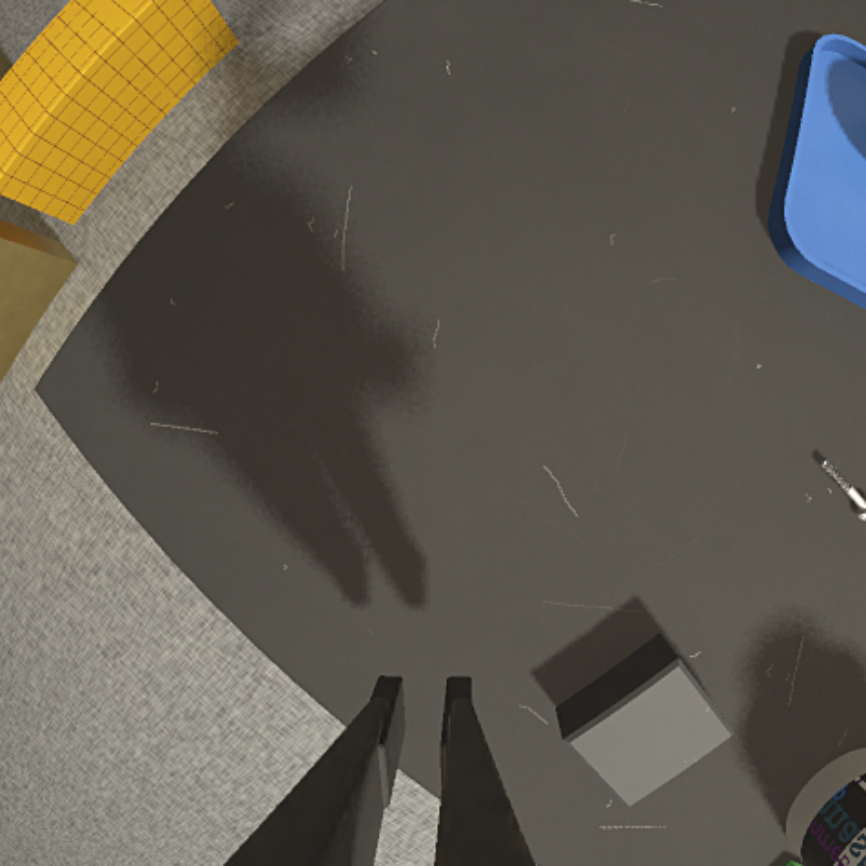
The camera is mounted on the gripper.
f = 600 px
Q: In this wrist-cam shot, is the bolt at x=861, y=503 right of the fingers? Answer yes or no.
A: Yes.
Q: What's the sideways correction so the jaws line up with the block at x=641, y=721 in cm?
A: Right by 5.9 centimetres.
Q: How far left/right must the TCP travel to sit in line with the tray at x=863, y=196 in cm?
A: Right by 14.2 centimetres.
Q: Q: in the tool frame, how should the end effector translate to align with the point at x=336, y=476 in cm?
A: Left by 2.8 centimetres and up by 5.3 centimetres.
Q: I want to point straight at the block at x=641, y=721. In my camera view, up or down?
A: Down.
